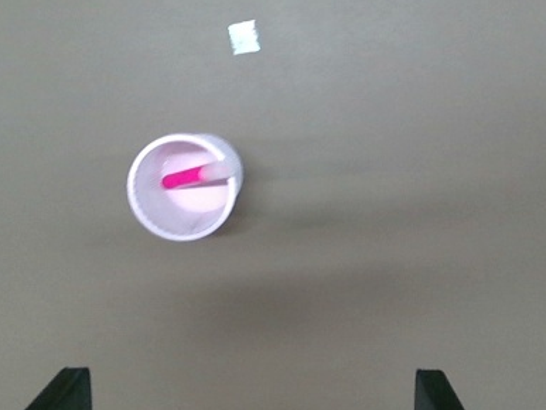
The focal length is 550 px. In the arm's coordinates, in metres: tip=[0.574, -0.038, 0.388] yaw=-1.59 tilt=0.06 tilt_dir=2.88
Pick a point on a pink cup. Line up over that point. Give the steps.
Pink cup: at (173, 221)
Where the gripper would land: (285, 178)
Gap right in the picture ~ -0.105 m
Gap up in the picture ~ -0.034 m
Picture right, in the arm's axes = (cos(yaw), sin(yaw)) = (cos(-1.59), sin(-1.59)) = (-0.019, -1.000)
Picture up, in the arm's axes = (-sin(yaw), cos(yaw)) = (1.000, -0.019)
Move = gap right * picture right + gap up * picture up = -0.105 * (-0.019, -1.000) + (-0.034) * (1.000, -0.019) = (-0.032, 0.106) m
Goal = tip + move = (0.574, -0.038) + (-0.032, 0.106) = (0.542, 0.068) m
Length of the move = sqrt((-0.032)**2 + 0.106**2) = 0.111 m
Already lined up (within 0.02 m)? 0.111 >= 0.02, so no
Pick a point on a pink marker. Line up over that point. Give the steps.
Pink marker: at (188, 176)
Where the gripper would land: (285, 178)
Gap right in the picture ~ -0.091 m
Gap up in the picture ~ 0.007 m
Picture right, in the arm's axes = (cos(yaw), sin(yaw)) = (cos(-1.59), sin(-1.59)) = (-0.019, -1.000)
Picture up, in the arm's axes = (-sin(yaw), cos(yaw)) = (1.000, -0.019)
Move = gap right * picture right + gap up * picture up = -0.091 * (-0.019, -1.000) + 0.007 * (1.000, -0.019) = (0.009, 0.091) m
Goal = tip + move = (0.574, -0.038) + (0.009, 0.091) = (0.583, 0.053) m
Length of the move = sqrt(0.009**2 + 0.091**2) = 0.091 m
Already lined up (within 0.02 m)? 0.091 >= 0.02, so no
